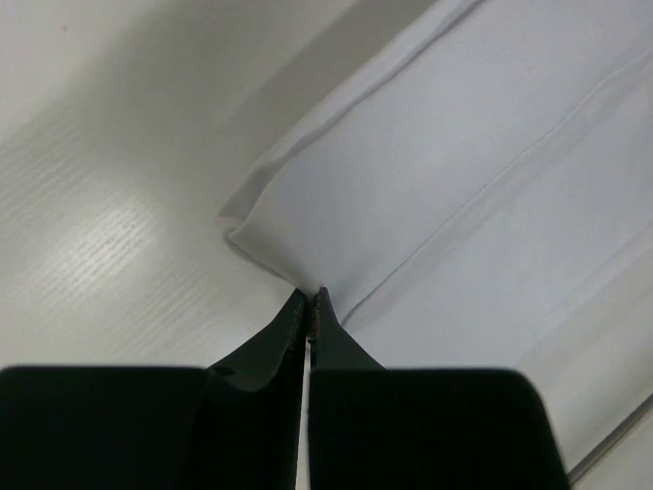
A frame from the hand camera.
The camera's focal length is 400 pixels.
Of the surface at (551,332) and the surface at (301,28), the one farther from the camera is the surface at (551,332).
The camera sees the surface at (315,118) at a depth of 22 cm.
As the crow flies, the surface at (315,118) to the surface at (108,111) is 11 cm.
